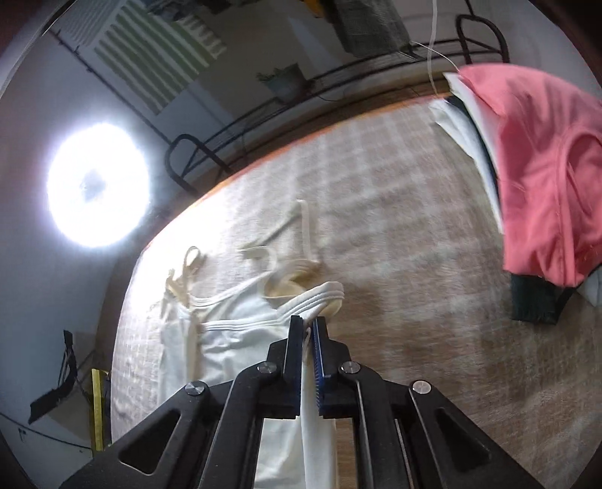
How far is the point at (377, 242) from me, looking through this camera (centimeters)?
roughly 18 centimeters

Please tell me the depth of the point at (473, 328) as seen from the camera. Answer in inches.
roughly 4 inches

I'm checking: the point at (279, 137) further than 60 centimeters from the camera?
yes

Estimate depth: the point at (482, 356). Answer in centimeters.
roughly 10 centimeters

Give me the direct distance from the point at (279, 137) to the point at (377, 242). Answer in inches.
roughly 42 inches

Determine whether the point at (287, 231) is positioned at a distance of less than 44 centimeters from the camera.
yes

